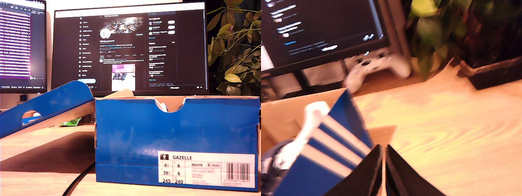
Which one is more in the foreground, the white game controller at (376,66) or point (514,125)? The closer one is point (514,125).
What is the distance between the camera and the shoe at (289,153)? Roughly 25.6 centimeters.
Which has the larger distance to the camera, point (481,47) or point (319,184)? It's point (481,47).
